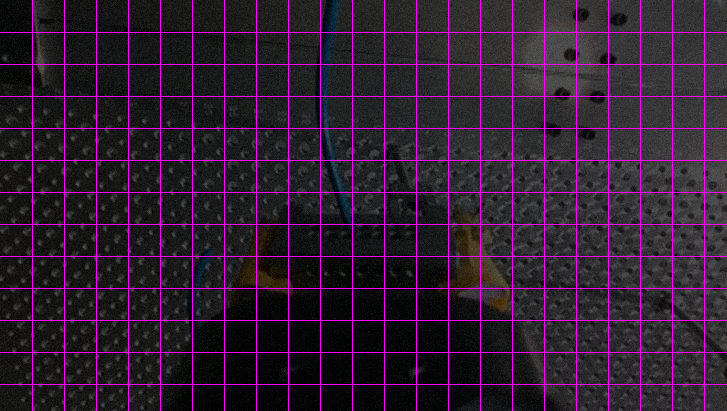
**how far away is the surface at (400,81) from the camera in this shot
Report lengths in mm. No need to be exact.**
418

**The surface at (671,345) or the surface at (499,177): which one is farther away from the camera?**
surface at (671,345)

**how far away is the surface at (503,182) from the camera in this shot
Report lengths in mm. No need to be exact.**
456

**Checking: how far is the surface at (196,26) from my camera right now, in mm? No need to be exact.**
401

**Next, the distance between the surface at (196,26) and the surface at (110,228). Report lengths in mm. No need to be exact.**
200

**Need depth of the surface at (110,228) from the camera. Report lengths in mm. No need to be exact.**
469

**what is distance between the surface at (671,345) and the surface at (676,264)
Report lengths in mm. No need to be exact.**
94

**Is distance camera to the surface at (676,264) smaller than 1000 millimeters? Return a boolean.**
true

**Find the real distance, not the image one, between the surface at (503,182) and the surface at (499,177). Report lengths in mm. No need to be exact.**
5

